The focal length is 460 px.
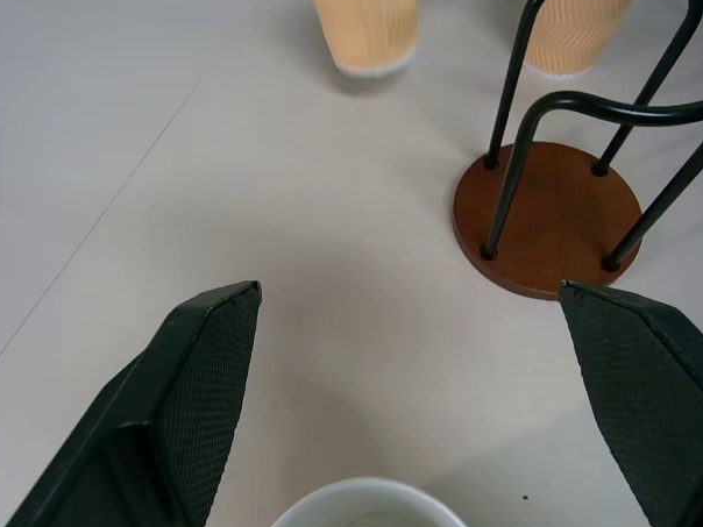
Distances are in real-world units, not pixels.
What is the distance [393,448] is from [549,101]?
165mm

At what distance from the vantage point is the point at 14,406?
0.260 metres

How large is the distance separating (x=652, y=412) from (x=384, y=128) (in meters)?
0.265

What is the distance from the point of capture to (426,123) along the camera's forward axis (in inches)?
12.05

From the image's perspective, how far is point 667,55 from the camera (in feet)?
0.616

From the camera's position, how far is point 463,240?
0.255 meters

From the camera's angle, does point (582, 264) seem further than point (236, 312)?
Yes

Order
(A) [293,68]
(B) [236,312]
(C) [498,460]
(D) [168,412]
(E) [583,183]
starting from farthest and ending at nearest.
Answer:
(A) [293,68] > (E) [583,183] > (C) [498,460] > (B) [236,312] > (D) [168,412]

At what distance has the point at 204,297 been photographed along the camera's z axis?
8.9cm

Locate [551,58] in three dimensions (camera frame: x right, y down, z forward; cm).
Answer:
(13.3, -13.7, 30.2)

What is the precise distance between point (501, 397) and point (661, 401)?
0.543 feet

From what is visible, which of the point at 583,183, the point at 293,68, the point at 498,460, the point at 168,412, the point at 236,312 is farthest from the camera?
the point at 293,68

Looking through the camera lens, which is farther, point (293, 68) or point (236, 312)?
point (293, 68)

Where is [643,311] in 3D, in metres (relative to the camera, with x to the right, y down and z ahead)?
(0.048, 0.008, 0.074)

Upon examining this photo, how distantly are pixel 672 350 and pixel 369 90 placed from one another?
293 mm

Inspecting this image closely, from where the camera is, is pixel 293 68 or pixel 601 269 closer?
pixel 601 269

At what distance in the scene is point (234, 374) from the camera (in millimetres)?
87

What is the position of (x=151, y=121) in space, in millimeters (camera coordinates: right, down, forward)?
(-148, -106, 341)

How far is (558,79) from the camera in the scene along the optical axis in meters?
0.312

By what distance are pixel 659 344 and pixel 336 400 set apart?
17.9cm

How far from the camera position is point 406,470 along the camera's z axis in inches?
8.48

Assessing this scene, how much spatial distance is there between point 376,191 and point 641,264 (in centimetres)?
15.6

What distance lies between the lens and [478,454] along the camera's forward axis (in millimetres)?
214
